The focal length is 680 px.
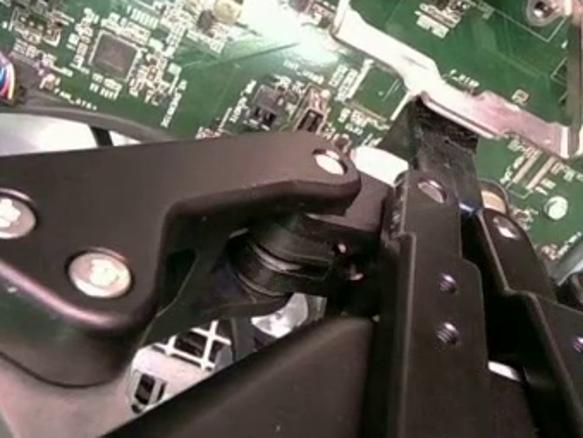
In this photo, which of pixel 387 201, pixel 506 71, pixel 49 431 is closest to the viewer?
pixel 49 431

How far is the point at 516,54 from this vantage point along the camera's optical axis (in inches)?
7.53

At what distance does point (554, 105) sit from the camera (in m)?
0.20

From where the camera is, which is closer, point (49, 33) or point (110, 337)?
point (110, 337)

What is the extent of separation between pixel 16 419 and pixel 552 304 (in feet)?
0.24

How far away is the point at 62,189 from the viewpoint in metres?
0.08

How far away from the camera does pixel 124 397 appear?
7.5cm

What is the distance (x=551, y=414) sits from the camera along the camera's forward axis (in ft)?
0.27

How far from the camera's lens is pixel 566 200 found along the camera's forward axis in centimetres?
21.9

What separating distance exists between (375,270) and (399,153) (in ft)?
0.16

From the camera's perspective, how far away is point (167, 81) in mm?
209

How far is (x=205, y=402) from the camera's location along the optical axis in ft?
0.23

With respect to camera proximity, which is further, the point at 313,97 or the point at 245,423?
the point at 313,97

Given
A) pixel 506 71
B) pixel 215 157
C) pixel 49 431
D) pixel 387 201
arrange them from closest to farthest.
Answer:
pixel 49 431, pixel 215 157, pixel 387 201, pixel 506 71

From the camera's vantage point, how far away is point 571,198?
0.717 ft

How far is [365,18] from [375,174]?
74mm

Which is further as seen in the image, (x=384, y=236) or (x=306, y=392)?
(x=384, y=236)

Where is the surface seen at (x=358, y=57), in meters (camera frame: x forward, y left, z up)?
(0.197, -0.020, 0.047)

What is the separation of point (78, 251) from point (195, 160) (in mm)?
28

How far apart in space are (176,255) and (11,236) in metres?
0.03

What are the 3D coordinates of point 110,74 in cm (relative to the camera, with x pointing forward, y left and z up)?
(20.9, 5.3, 4.3)

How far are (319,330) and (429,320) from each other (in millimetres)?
14

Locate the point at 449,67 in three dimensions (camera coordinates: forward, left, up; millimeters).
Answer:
(196, -47, 45)
